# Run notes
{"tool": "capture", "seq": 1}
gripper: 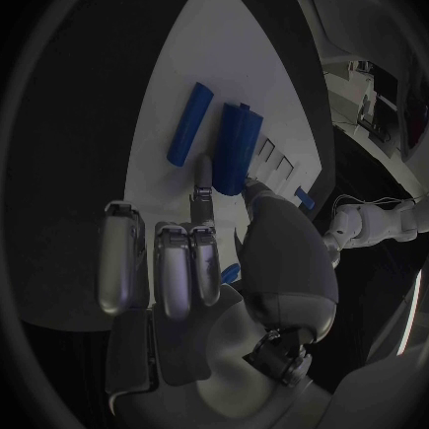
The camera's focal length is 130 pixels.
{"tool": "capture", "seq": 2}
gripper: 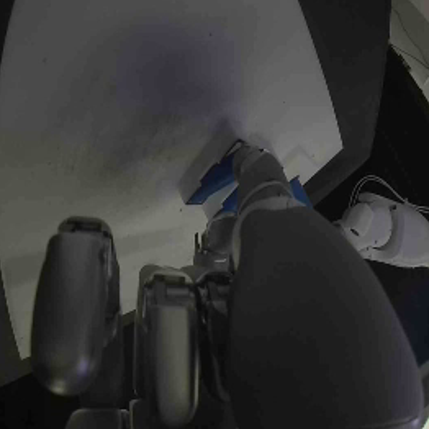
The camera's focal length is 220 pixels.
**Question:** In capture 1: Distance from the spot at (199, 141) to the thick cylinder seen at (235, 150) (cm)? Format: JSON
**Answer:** {"answer_cm": 3.2}

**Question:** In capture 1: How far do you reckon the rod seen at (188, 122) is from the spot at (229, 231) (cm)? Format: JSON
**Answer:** {"answer_cm": 14.0}

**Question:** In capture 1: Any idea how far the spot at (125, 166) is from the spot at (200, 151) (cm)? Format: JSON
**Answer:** {"answer_cm": 6.5}

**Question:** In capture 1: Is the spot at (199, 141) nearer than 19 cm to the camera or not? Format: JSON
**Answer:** {"answer": true}

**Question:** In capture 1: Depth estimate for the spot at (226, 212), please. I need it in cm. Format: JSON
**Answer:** {"answer_cm": 18.2}

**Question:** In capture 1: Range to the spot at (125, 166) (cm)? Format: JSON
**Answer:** {"answer_cm": 9.1}

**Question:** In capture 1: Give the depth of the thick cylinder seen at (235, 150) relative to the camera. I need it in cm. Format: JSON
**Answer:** {"answer_cm": 9.8}

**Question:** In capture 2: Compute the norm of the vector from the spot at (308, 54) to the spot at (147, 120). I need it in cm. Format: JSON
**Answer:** {"answer_cm": 11.2}

